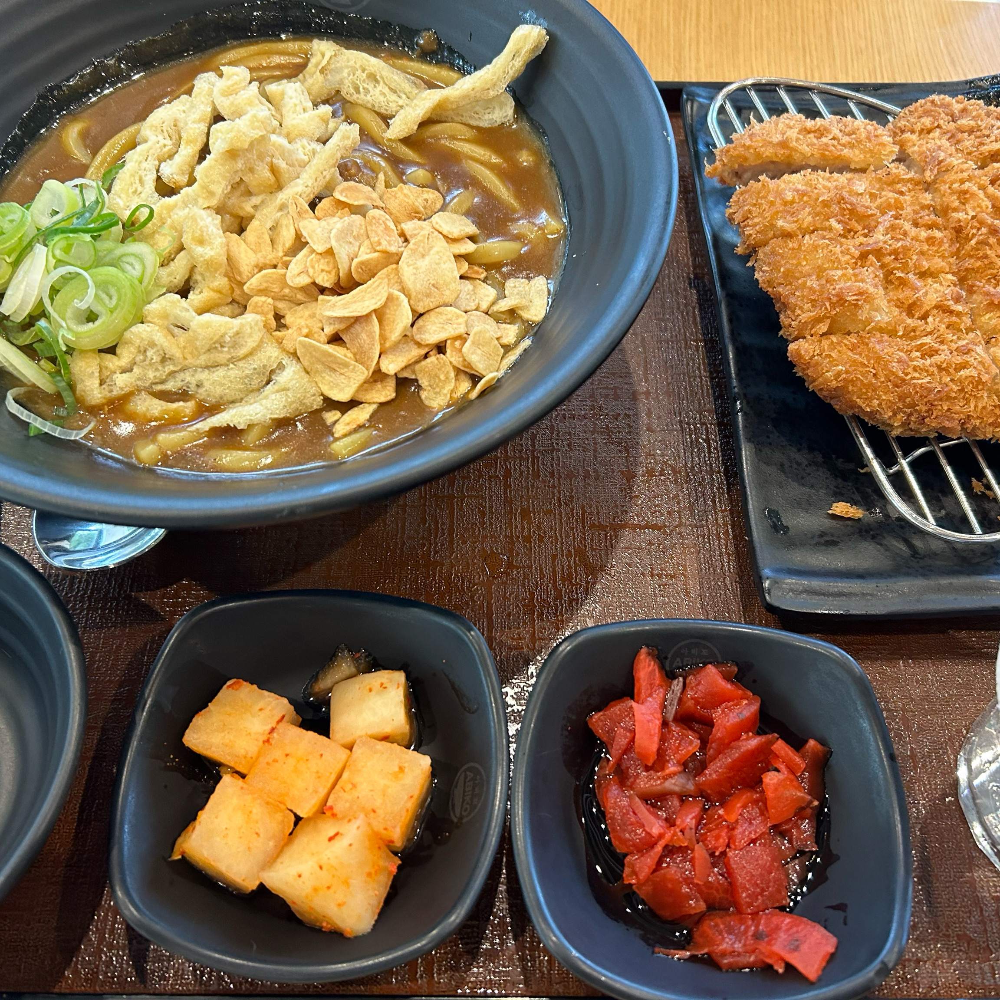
Planning a pinch grasp: is the sliced green onion @ 103,307 narrower than the 40 mm finger gap? Answer yes or no. -> yes
depth from camera for the sliced green onion @ 103,307 -> The depth is 279 mm.
